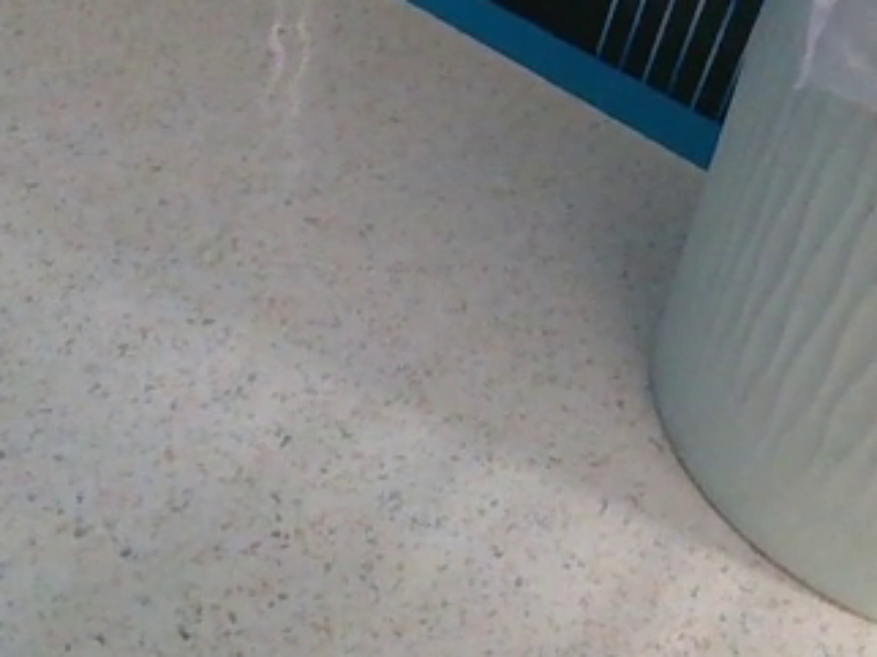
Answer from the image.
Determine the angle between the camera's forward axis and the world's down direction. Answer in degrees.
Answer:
47 degrees
